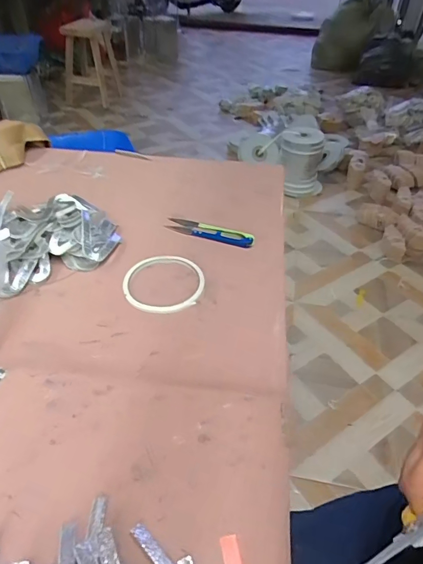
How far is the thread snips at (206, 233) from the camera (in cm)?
53.0
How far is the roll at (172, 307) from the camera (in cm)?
45.7
